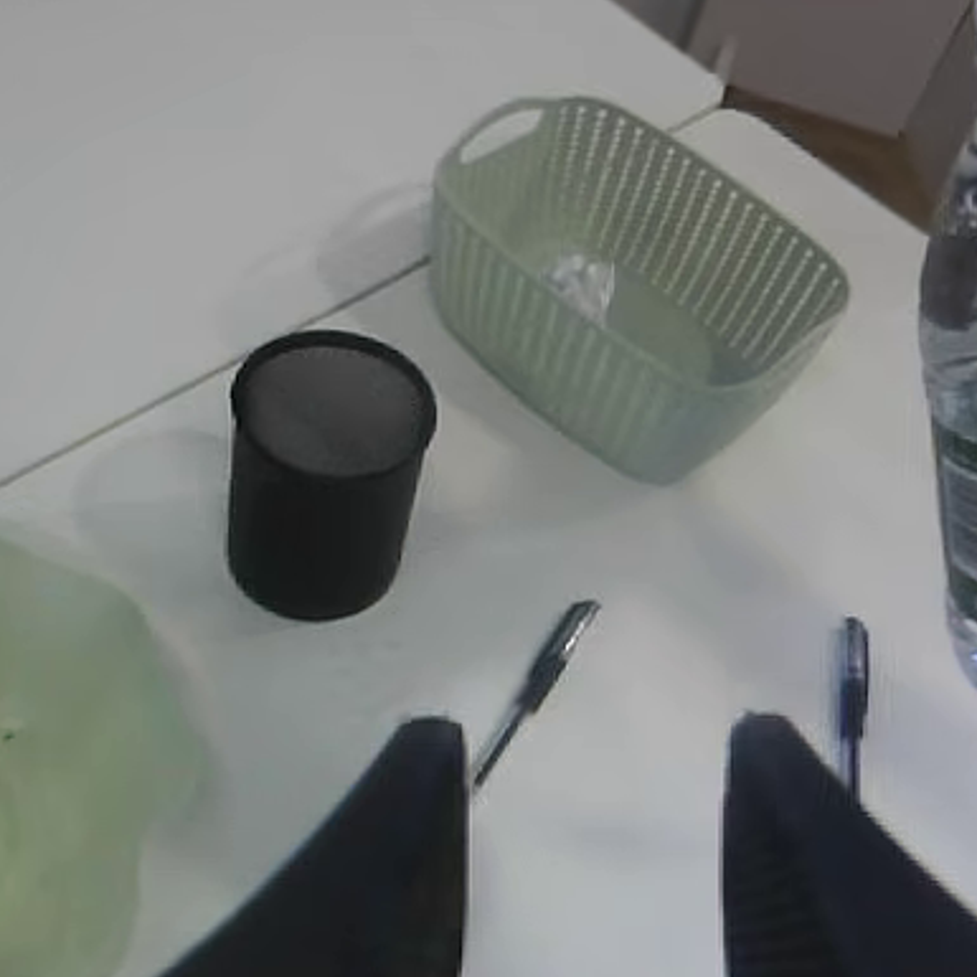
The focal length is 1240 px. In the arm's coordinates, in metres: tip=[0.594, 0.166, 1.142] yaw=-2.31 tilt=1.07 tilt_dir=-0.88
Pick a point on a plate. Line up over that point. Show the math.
Plate: pixel (19, 701)
Spot straight below the gripper: below the image
Gap right in the image ≈ -0.136 m
Gap up in the image ≈ 0.188 m
Image right, in the arm's axes = (cos(yaw), sin(yaw)) = (cos(-2.31), sin(-2.31)) = (-0.674, -0.739)
Image up, in the arm's axes = (-sin(yaw), cos(yaw)) = (0.739, -0.674)
Move = gap right × image right + gap up × image up = -0.136 × (-0.674, -0.739) + 0.188 × (0.739, -0.674) = (0.231, -0.026) m
Goal = tip + move = (0.594, 0.166) + (0.231, -0.026) = (0.825, 0.140) m
Distance to move = √(0.231² + (-0.026)²) = 0.232 m
Lined up before moving (within 0.02 m)? 0.232 ≥ 0.02, so no
